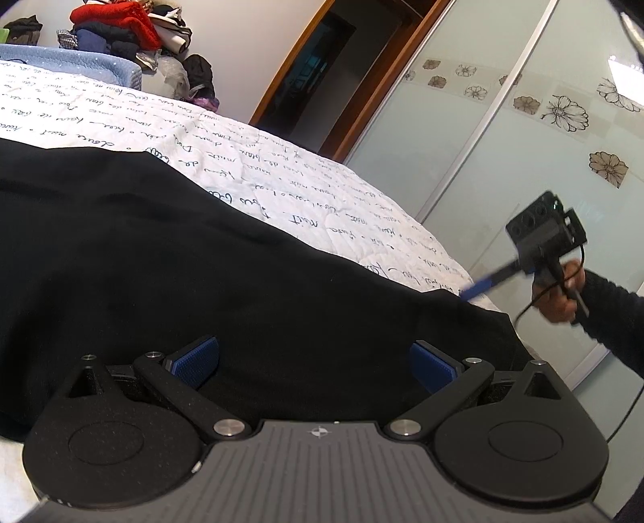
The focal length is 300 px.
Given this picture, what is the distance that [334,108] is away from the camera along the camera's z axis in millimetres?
3309

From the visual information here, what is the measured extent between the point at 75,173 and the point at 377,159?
1.561m

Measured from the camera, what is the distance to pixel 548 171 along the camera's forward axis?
2.312ft

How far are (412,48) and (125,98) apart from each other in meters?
1.682

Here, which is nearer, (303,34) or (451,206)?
(451,206)

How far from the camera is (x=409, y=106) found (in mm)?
1383

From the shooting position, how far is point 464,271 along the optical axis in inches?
22.00

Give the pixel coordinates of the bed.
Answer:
(282,177)

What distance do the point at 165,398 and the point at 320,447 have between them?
1.75 inches

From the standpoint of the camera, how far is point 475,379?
0.252ft

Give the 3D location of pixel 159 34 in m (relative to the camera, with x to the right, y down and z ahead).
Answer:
(-1.124, -1.689, 1.447)

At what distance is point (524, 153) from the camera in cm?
79.0

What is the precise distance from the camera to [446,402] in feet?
0.226

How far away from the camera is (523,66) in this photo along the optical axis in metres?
0.771

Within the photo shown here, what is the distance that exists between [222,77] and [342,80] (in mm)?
1654

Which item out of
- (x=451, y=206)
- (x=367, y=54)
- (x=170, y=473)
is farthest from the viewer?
(x=367, y=54)

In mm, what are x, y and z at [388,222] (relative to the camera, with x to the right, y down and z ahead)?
(134, -87, 543)

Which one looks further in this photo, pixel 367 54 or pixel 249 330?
pixel 367 54
